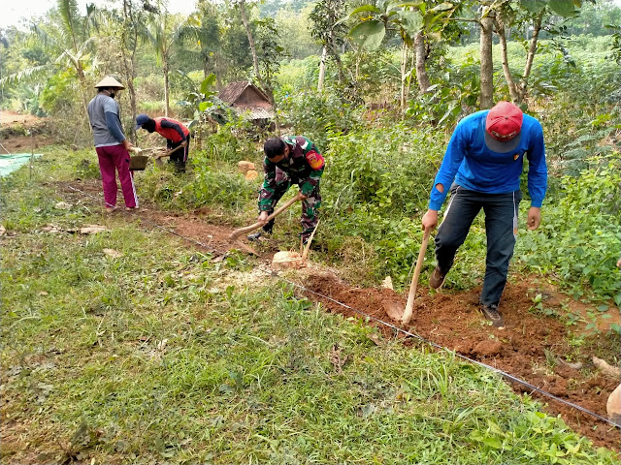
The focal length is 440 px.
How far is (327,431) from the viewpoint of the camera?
2238mm

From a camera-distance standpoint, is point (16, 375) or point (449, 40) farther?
point (449, 40)

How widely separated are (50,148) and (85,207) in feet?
29.1

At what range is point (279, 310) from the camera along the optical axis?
323 centimetres

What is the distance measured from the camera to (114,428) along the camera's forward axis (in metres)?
2.22

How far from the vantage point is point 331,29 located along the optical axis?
9203 mm

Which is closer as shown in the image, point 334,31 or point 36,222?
point 36,222

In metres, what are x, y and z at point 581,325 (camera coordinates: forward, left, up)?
(3.22, -2.00, -0.69)

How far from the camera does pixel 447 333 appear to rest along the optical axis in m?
3.11

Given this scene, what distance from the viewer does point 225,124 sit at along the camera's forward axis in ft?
28.0

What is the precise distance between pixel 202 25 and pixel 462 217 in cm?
1751

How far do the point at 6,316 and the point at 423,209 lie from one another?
4260 mm

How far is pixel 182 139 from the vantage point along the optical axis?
286 inches

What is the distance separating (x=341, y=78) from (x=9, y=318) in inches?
346

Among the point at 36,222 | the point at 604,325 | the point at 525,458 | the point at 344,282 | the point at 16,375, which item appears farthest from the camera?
the point at 36,222

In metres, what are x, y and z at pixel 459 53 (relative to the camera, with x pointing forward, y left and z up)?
(26.19, -8.94, 10.74)

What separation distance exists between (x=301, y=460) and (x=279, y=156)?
283cm

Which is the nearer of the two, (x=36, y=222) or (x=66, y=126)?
(x=36, y=222)

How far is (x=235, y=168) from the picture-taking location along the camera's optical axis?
8.02 meters

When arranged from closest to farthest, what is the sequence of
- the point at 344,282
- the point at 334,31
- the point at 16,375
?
the point at 16,375 → the point at 344,282 → the point at 334,31

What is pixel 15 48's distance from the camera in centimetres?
3088

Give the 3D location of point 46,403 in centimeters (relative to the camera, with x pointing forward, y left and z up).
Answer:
(242, 147, -95)

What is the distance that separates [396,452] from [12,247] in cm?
429
